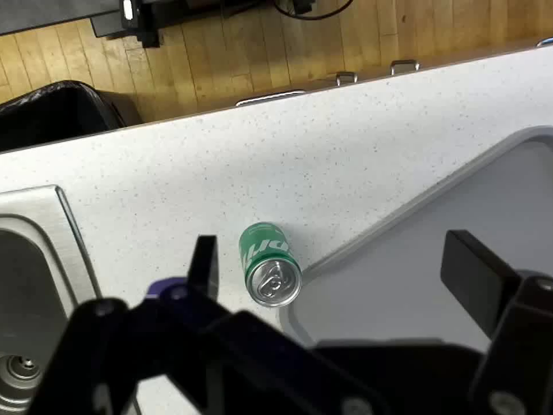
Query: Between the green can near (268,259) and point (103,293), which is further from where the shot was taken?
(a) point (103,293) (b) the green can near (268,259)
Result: a
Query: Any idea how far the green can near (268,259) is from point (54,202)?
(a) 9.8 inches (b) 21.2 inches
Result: a
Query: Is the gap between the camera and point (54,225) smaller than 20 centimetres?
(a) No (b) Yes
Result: a
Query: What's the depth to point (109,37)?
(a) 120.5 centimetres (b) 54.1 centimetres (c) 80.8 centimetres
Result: a
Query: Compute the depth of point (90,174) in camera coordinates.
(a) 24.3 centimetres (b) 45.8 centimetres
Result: b
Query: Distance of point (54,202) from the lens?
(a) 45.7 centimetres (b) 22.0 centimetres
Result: a
